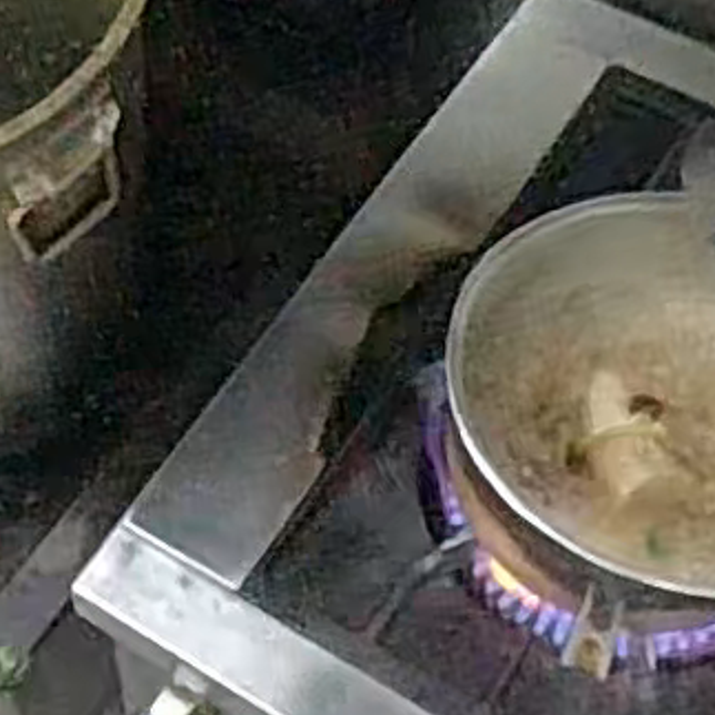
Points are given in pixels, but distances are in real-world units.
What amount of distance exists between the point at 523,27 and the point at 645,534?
0.420 metres

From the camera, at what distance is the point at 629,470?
73.2 cm

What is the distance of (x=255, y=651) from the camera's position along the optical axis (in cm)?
69.7

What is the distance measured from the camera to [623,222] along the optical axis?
2.520ft

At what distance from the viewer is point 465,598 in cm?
73.1

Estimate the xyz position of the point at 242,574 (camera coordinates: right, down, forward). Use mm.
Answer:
(-65, 123, 722)

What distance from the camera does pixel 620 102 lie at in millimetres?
929

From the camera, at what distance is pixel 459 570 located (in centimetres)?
73.9

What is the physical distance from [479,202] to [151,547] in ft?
1.047

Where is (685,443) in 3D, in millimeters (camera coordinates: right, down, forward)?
(183, 50, 751)

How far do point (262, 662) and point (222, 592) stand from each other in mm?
46

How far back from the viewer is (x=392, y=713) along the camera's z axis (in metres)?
0.695

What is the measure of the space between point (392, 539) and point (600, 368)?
15.4cm

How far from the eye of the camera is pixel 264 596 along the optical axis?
719 mm

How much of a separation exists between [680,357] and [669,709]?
0.200 metres

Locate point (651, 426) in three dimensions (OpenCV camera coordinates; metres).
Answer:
(0.162, 0.040, 0.741)

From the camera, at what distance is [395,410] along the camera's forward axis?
78.3 centimetres
